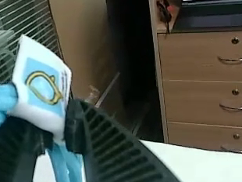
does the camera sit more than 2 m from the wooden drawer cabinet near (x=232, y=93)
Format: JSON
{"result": false}
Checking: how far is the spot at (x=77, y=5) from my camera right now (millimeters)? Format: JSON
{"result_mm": 1334}
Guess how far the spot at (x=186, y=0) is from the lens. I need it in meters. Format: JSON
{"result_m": 1.496}
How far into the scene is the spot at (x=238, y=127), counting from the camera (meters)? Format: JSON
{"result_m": 1.430}
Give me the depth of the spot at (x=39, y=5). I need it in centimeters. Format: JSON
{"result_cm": 118.2}
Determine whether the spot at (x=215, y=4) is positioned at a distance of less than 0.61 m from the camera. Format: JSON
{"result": false}
